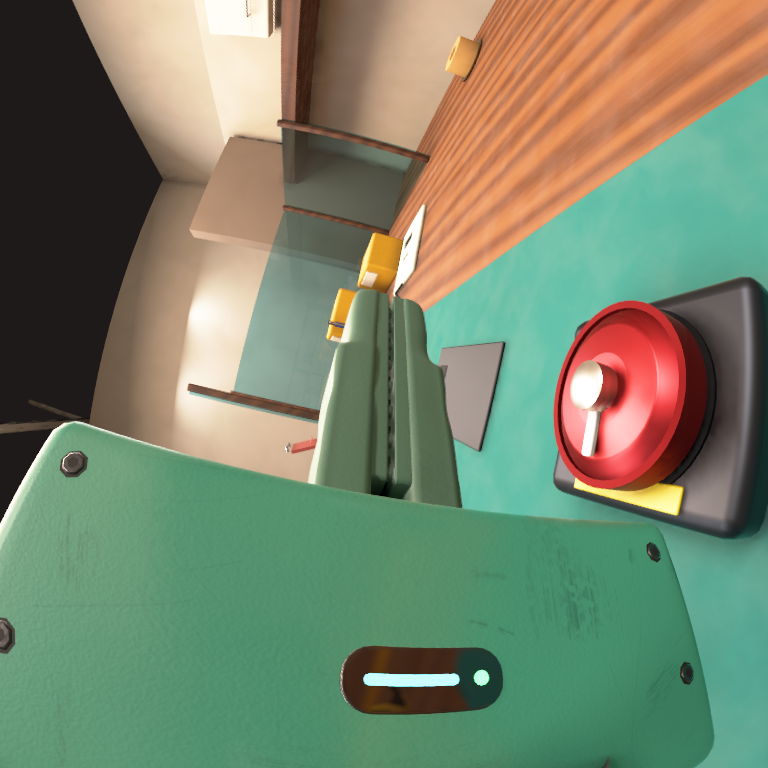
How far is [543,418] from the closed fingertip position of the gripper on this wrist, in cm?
15.9

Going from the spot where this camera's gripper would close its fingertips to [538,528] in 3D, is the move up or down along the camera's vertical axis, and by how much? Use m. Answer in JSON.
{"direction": "down", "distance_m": 0.055}

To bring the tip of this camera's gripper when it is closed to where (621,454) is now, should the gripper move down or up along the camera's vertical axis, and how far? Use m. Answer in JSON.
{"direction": "down", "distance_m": 0.057}

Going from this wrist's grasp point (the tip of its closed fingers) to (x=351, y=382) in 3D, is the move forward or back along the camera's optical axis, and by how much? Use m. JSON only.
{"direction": "back", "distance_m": 0.058}

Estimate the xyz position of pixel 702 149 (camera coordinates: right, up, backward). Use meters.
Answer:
(0.163, 0.120, -0.124)

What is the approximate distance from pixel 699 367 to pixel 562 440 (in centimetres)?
6.8

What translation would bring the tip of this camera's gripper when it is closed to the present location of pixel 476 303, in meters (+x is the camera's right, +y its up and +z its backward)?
(0.101, 0.055, -0.265)

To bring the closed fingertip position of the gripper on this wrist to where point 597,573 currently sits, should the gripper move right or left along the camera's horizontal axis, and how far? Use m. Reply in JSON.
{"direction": "right", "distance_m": 0.034}

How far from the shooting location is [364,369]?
8.8 centimetres

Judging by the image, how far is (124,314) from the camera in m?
2.211

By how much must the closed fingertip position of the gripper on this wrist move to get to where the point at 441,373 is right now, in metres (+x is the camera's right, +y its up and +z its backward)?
(0.015, -0.030, 0.046)

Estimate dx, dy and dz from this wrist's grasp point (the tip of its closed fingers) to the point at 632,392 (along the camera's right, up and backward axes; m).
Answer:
(0.084, -0.036, 0.031)

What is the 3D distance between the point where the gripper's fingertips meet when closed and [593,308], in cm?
14.8

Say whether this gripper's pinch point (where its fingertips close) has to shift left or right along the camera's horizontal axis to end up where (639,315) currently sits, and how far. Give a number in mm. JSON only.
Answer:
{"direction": "right", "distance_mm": 94}

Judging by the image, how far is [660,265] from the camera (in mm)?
159

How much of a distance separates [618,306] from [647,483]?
0.068m

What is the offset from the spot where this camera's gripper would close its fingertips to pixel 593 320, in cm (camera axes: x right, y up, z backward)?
(8.8, -0.6, -0.2)

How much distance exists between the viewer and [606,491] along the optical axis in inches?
5.33

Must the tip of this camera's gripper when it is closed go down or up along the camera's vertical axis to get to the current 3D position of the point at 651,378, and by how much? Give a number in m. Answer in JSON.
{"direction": "down", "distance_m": 0.031}

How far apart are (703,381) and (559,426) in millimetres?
69
